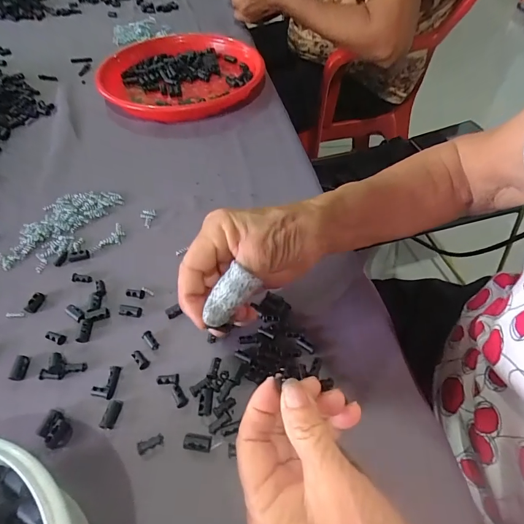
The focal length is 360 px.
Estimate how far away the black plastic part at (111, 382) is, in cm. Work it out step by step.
Opposite edges: (114, 365), (103, 398)
Actual size ≈ 2.6 cm
Size in pixels = √((114 - 103)² + (398 - 365)²) = 35 px
Depth = focal length × actual size / size in pixels = 360 × 2.6 / 35 = 26.7 cm
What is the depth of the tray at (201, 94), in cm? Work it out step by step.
Opposite edges: (96, 89), (265, 67)
Actual size ≈ 26.8 cm
Size in pixels = √((265 - 96)² + (89 - 67)²) = 170 px
Depth = focal length × actual size / size in pixels = 360 × 26.8 / 170 = 56.8 cm
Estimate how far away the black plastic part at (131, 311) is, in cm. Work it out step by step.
Opposite edges: (118, 309), (142, 313)
Actual size ≈ 2.1 cm
Size in pixels = √((142 - 118)² + (313 - 309)²) = 24 px
Depth = focal length × actual size / size in pixels = 360 × 2.1 / 24 = 31.5 cm
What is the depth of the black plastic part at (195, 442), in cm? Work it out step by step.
Opposite edges: (183, 440), (211, 445)
Actual size ≈ 2.0 cm
Size in pixels = √((211 - 183)² + (445 - 440)²) = 28 px
Depth = focal length × actual size / size in pixels = 360 × 2.0 / 28 = 25.7 cm
